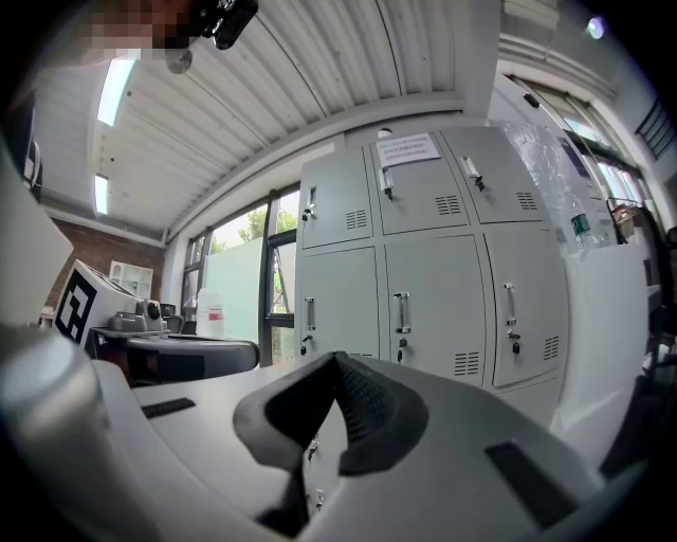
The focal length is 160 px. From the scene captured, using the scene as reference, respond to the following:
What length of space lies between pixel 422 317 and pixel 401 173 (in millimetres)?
464

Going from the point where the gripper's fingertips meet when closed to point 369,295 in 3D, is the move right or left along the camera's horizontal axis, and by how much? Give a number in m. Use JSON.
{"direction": "right", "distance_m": 0.097}

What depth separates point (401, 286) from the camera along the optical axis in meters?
0.42

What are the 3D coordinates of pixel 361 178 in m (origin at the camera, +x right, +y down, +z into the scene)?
(0.084, -0.341, 0.527)

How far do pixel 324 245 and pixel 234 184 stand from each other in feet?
6.38

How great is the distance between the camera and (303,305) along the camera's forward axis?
1.723 ft

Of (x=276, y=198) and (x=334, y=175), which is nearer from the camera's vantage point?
(x=334, y=175)

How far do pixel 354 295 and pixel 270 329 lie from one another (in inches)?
53.23

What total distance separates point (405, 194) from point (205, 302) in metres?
1.58

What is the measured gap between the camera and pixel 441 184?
41.4 cm

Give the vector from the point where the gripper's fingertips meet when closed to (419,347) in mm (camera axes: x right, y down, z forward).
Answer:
(219, 144, 262)

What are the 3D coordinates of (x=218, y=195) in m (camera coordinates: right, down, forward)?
(-1.636, -1.055, 1.762)

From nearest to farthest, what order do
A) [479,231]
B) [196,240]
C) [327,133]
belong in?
1. [479,231]
2. [327,133]
3. [196,240]

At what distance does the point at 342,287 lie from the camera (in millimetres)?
484

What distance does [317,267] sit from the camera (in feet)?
1.74

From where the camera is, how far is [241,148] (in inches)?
54.28

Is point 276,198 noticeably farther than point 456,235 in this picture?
Yes

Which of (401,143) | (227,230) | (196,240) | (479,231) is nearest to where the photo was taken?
(479,231)

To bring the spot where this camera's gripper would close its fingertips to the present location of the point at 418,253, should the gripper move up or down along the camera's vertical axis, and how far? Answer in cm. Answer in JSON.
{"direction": "up", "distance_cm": 10.5}

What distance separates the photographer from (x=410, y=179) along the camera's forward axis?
456 mm

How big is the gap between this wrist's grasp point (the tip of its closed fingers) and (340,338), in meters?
0.38

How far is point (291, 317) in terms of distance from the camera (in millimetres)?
1352

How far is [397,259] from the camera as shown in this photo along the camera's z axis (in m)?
0.43

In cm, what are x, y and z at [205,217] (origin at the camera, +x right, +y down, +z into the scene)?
(-210.9, -87.5, 204.7)

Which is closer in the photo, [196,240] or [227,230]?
[227,230]

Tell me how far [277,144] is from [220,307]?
1.68 metres

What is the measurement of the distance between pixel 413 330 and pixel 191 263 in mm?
3788
